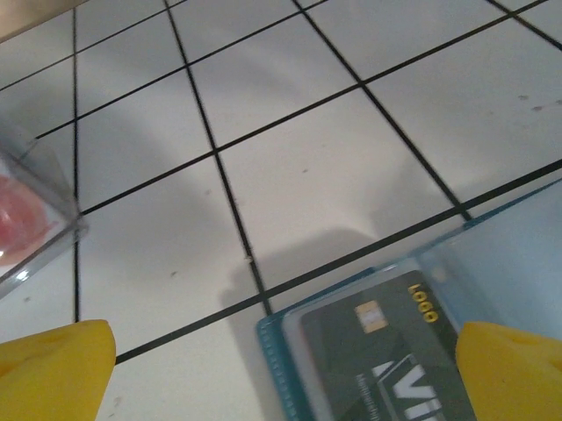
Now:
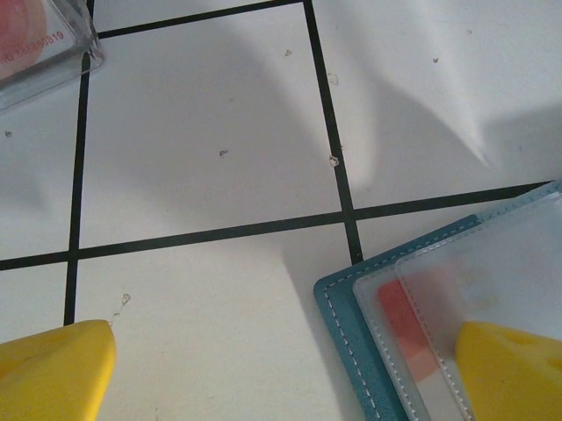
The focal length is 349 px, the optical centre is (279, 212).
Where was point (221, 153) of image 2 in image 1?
[173, 273]
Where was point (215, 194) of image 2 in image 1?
[172, 304]
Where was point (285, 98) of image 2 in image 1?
[211, 224]
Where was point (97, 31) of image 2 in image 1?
[81, 210]
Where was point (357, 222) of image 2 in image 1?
[269, 299]
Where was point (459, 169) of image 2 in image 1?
[334, 242]
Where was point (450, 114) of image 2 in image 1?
[321, 205]
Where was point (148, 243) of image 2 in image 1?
[130, 353]
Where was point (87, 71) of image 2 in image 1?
[77, 240]
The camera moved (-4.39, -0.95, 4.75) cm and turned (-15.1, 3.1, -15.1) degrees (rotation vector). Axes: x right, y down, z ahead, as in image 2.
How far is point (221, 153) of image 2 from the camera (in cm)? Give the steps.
In image 1: (173, 273)
Lens distortion: small
Corrected for the turn = (173, 273) rotated by (15.1, -3.1, 15.1) degrees = (152, 149)
Shift in x = 152 - 221 = -69 px
Pixels from centre = 152 - 279 = -127 px
Depth = (focal length * move right - pixels from centre * move ahead) / shift = (349 * (-4.39) - (-127) * 4.75) / (-69) = (-1532.11 - (-603.25)) / (-69) = -928.86 / (-69) = 13.5 cm
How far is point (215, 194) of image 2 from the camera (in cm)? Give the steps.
In image 1: (172, 304)
Lens distortion: small
Corrected for the turn = (172, 304) rotated by (15.1, -3.1, 15.1) degrees = (146, 179)
Shift in x = 146 - 215 = -69 px
Pixels from centre = 146 - 279 = -133 px
Depth = (focal length * move right - pixels from centre * move ahead) / shift = (349 * (-4.39) - (-133) * 4.75) / (-69) = (-1532.11 - (-631.75)) / (-69) = -900.36 / (-69) = 13.0 cm
